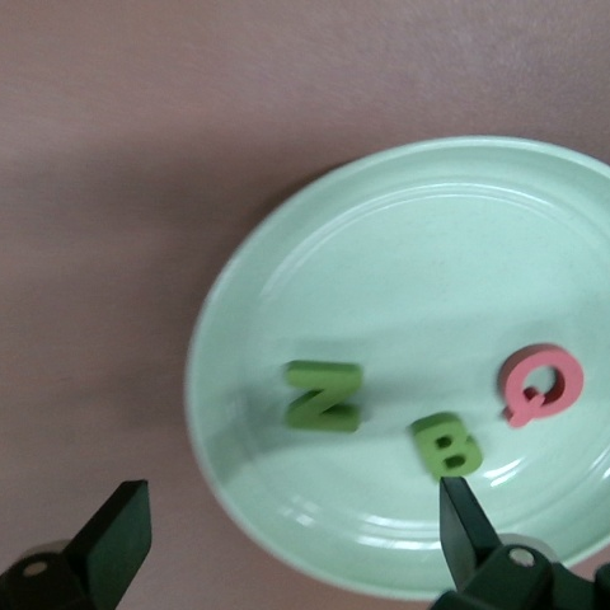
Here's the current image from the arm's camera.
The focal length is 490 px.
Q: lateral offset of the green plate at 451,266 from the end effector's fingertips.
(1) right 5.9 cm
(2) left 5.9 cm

(1)

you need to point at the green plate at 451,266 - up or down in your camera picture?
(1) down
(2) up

(2)

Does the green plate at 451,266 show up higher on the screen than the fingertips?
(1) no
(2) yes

(2)

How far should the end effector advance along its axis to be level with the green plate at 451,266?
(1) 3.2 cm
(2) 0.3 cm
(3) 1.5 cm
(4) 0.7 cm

(1)

